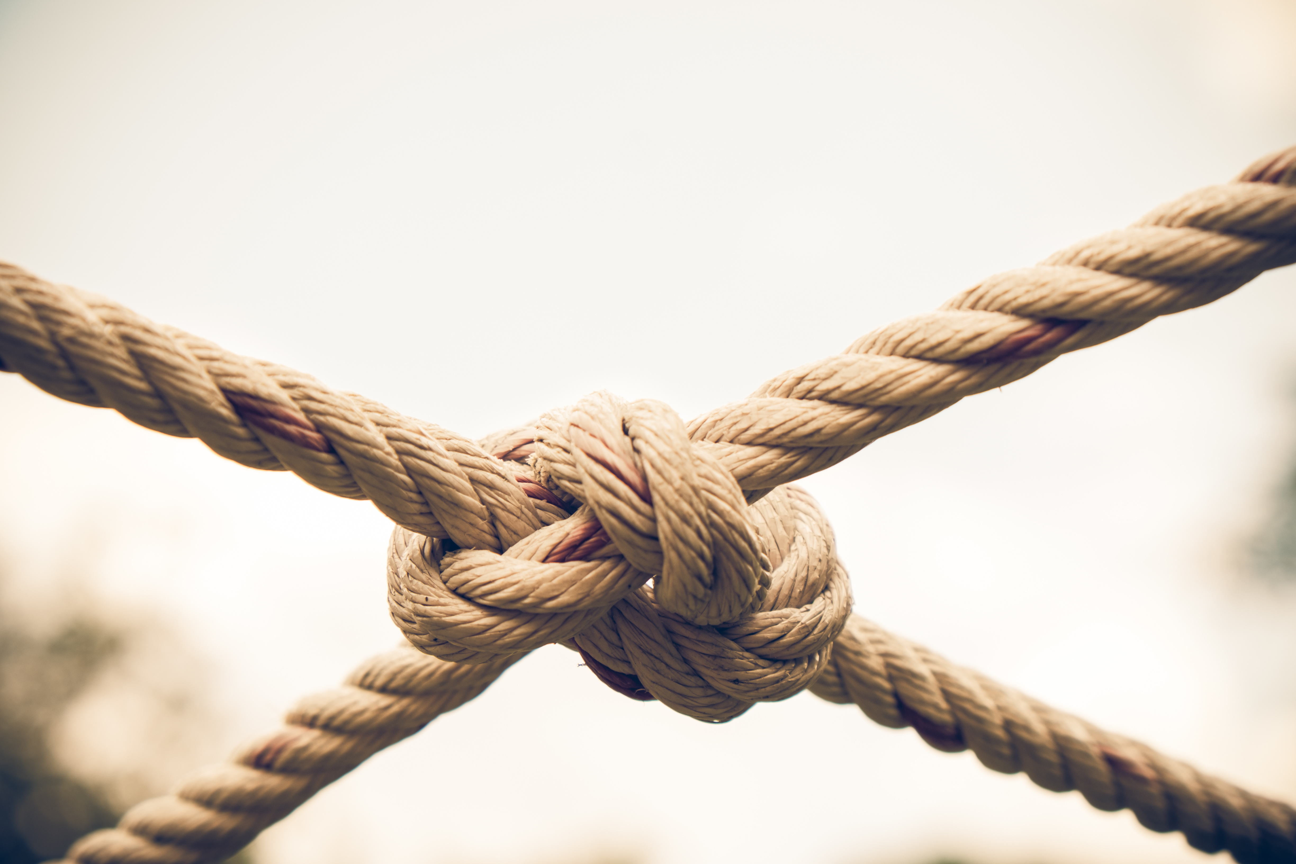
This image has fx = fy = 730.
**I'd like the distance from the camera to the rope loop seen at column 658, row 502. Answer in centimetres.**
12.5 centimetres.

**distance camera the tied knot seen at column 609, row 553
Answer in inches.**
5.2 inches.

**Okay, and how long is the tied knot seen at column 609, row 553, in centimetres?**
8.5 centimetres.

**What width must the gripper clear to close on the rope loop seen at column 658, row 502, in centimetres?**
2.3 centimetres.

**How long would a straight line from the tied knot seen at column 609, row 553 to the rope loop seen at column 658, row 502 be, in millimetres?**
16 millimetres.

